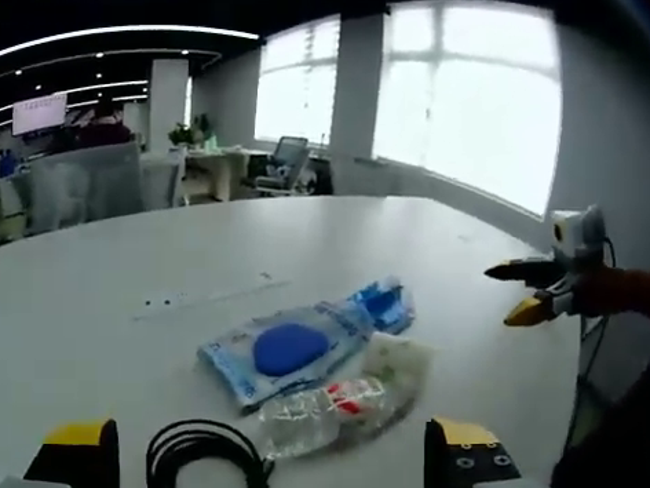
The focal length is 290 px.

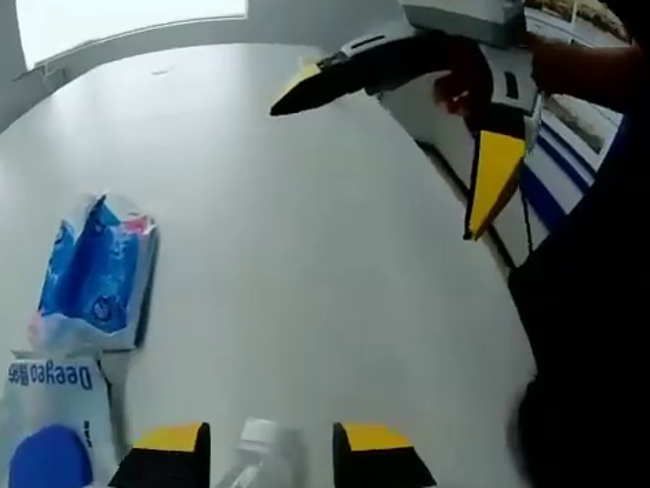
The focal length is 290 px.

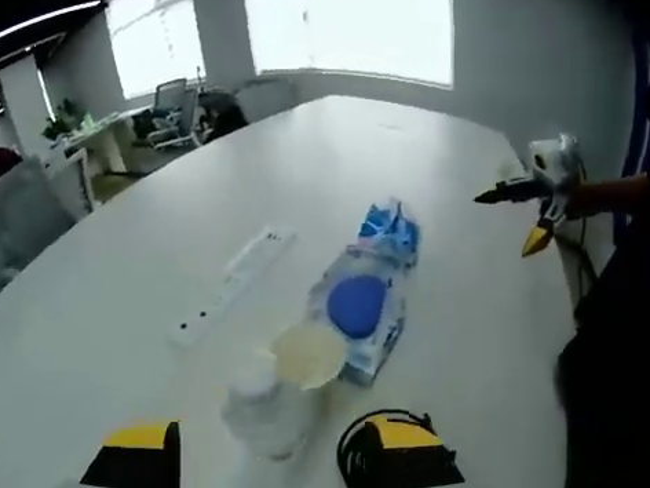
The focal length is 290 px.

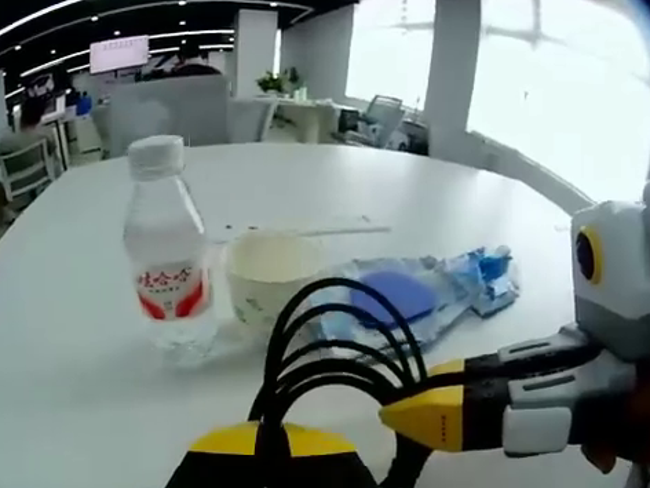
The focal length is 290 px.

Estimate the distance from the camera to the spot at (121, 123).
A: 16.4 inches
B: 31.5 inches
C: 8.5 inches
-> B
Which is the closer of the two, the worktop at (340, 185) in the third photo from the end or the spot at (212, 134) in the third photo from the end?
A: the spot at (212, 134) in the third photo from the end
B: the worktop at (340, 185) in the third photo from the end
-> B
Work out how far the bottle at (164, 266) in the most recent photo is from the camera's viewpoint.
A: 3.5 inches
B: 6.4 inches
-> B
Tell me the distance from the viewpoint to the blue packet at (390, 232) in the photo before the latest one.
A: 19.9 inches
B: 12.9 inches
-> A
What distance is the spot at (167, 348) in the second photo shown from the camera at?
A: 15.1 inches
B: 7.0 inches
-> B
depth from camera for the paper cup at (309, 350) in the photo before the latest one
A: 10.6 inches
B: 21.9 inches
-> A
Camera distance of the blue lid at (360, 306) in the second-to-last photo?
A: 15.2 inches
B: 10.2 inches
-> A
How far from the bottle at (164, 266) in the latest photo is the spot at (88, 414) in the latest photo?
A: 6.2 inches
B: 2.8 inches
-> A
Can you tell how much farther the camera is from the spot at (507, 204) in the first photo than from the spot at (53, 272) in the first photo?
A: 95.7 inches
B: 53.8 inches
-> B
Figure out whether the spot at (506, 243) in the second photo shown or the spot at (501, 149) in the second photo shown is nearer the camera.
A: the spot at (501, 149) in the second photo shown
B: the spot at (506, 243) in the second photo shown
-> A
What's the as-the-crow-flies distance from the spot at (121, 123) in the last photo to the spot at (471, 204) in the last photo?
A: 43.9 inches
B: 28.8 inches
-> A
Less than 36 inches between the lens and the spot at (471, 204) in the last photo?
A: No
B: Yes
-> B
